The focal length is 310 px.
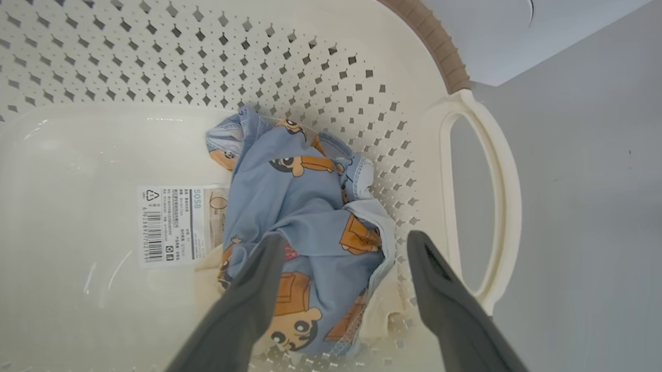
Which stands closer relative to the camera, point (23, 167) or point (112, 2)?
point (112, 2)

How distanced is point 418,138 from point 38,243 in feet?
0.795

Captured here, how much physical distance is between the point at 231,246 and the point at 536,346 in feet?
1.093

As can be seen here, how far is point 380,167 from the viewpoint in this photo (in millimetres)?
203

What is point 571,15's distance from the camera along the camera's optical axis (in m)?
0.207

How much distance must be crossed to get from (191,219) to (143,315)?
0.226ft

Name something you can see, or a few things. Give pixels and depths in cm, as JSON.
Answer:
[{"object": "white handle", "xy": [500, 188], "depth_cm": 13.3}, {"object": "barcode sticker", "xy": [171, 222], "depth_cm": 22.5}]

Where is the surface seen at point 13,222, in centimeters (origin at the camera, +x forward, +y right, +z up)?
(19.6, -19.7, -2.2)

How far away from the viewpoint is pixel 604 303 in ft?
1.174

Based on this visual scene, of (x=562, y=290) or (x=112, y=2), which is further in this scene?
(x=562, y=290)

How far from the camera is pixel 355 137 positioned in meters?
0.217

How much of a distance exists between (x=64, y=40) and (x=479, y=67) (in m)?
0.308

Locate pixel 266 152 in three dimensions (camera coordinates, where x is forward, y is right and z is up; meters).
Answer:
(0.199, -0.041, 0.021)

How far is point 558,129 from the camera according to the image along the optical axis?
15.20 inches

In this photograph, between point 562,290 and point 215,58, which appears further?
point 562,290

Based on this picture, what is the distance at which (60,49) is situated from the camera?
0.544ft

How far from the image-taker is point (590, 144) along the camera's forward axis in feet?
1.331

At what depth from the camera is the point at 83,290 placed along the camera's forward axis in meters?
0.201
